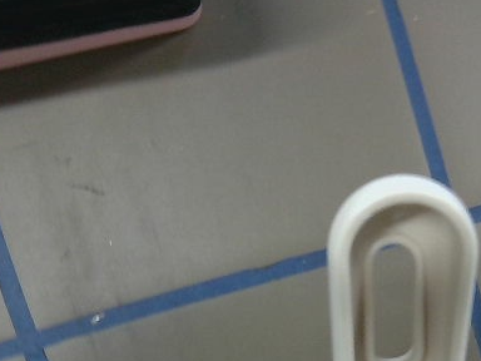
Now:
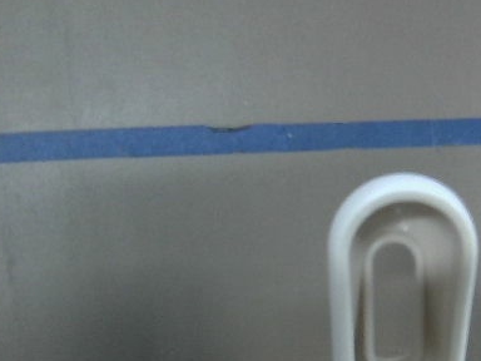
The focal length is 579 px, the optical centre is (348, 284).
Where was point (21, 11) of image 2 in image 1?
[124, 226]
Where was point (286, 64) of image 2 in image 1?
[292, 219]
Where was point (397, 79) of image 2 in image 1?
hidden
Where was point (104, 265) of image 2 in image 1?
out of view
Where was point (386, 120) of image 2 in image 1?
hidden
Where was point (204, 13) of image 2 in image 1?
[235, 200]
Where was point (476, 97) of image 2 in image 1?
hidden
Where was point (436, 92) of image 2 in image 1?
hidden
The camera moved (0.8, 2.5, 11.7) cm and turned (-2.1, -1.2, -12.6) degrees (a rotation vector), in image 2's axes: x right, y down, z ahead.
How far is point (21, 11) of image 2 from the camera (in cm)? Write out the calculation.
In image 1: (124, 226)
Lens distortion: small
Corrected for the turn = (124, 226) rotated by (2.1, 1.2, 12.6) degrees = (157, 159)
Shift in y = 159 - 11 = 148 px
Pixels from centre = 159 - 284 = -125 px
Depth = (focal length * move down - pixels from centre * move ahead) / shift = (579 * 2.5 - (-125) * 11.7) / 148 = (1447.5 - (-1462.5)) / 148 = 2910 / 148 = 19.7 cm
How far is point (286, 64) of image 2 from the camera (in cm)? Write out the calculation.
In image 1: (292, 219)
Lens distortion: small
Corrected for the turn = (292, 219) rotated by (2.1, 1.2, 12.6) degrees = (322, 188)
Shift in y = 188 - 64 = 124 px
Pixels from centre = 188 - 284 = -96 px
Depth = (focal length * move down - pixels from centre * move ahead) / shift = (579 * 2.5 - (-96) * 11.7) / 124 = (1447.5 - (-1123.2)) / 124 = 2570.7 / 124 = 20.7 cm
